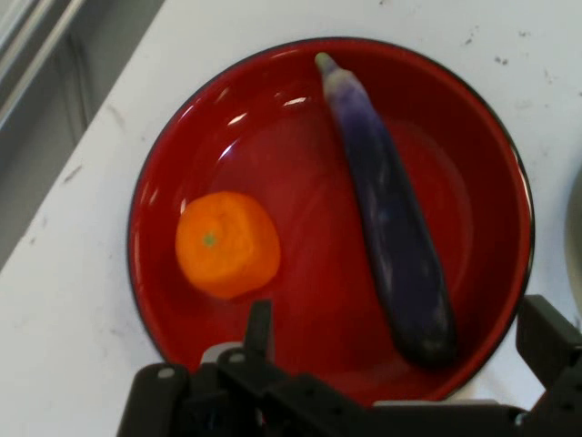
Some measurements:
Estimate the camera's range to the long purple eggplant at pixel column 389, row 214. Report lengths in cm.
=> Roughly 31.8 cm
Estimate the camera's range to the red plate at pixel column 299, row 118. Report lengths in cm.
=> Roughly 38.8 cm
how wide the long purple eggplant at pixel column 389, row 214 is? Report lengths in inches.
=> Roughly 1.3 in
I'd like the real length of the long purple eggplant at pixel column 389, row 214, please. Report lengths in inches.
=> Roughly 7.3 in
